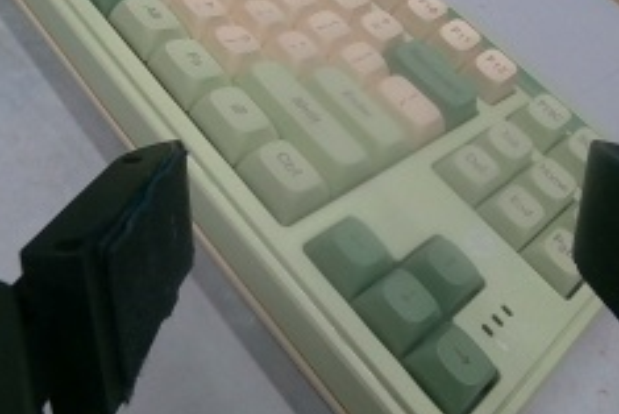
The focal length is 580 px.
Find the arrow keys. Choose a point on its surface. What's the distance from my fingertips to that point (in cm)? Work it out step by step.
Where the fingertips would meet: pixel (383, 194), depth ≈ 11.2 cm
Arrow keys: pixel (414, 301), depth ≈ 14.4 cm
Ahead = object depth - fingertip depth = 14.4 - 11.2 = 3.2 cm
Right of the fingertips ≈ 1.0 cm
Down from the fingertips ≈ 2.9 cm
Distance = sqrt(ahead^2 + right^2 + down^2) = sqrt(3.2^2 + 1.0^2 + 2.9^2) = 4.4 cm
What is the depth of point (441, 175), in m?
0.185
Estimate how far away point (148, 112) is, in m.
0.168
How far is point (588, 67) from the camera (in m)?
0.339
